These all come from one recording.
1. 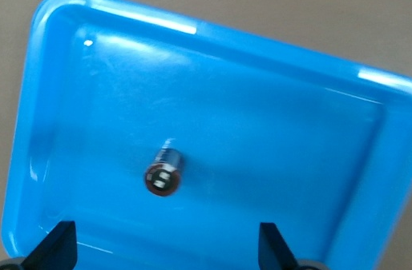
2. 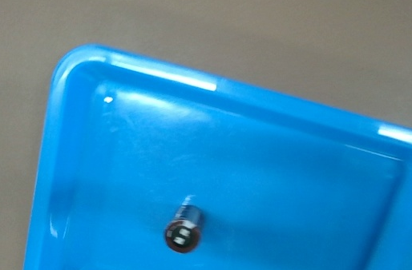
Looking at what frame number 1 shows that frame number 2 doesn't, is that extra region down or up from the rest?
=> down
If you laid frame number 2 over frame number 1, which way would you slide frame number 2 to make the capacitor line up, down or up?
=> up
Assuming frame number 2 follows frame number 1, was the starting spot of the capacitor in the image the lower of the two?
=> no
